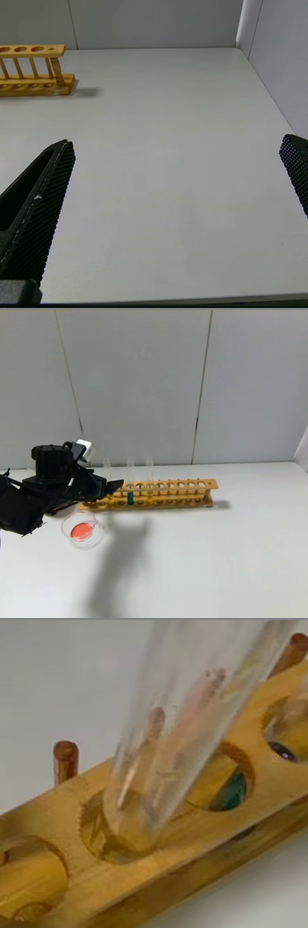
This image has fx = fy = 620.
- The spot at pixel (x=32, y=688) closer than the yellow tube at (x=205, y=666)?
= no
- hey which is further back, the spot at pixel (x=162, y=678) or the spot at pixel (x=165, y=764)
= spot at pixel (x=165, y=764)
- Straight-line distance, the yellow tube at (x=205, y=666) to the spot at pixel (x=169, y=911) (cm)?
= 17.6
